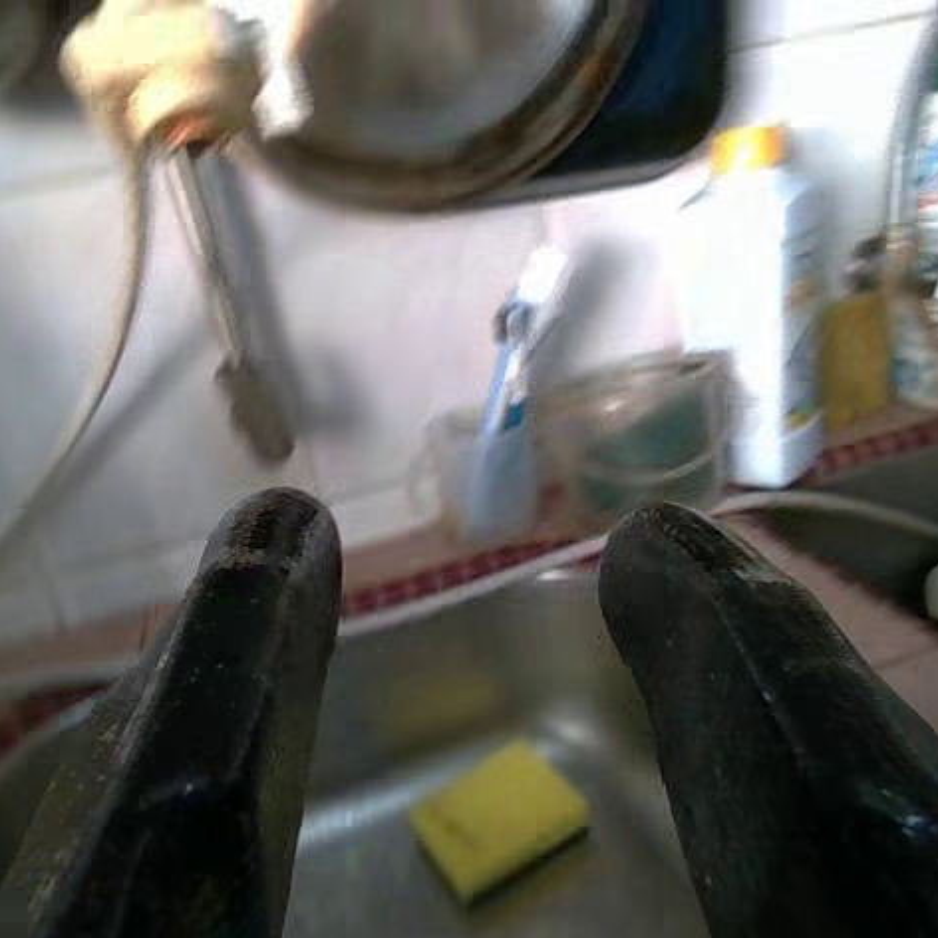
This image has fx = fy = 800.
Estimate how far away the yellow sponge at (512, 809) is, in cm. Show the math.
Real span: about 9.7 cm
Opposite edges: (433, 862), (561, 777)
Span in the image = sqrt((561 - 433)^2 + (862 - 777)^2) = 154 px
Distance from the camera = focal length * real span / span in the image = 800 * 9.7 / 154 = 50.4 cm
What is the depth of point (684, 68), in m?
0.48
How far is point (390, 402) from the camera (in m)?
0.55
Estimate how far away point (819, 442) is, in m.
0.56
